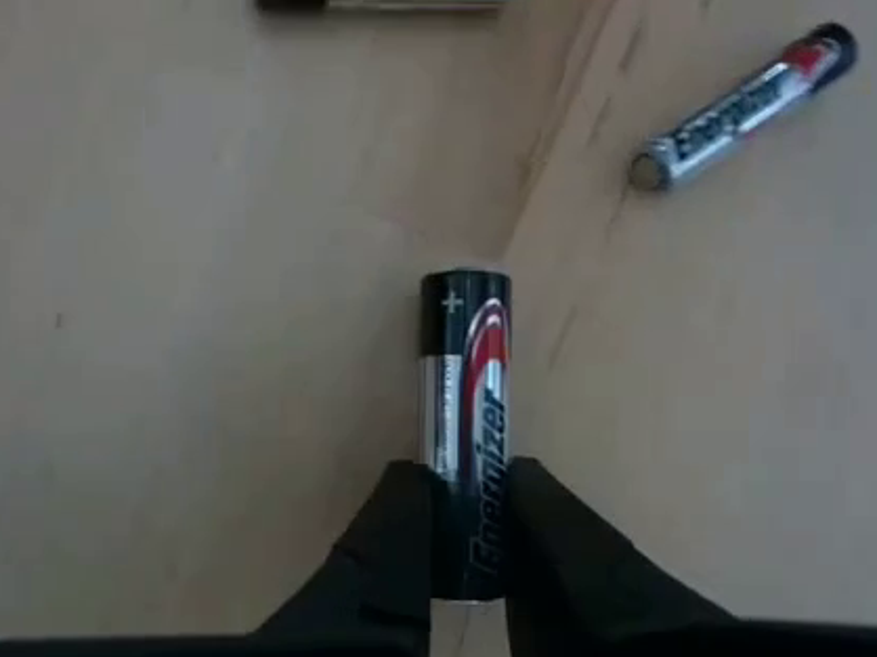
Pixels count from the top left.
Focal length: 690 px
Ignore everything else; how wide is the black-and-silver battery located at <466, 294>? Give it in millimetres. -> That'd be about 12 mm.
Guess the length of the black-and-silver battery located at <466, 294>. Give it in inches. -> Maybe 1.8 in.
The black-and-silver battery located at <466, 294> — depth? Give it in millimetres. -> Somewhere near 96 mm.
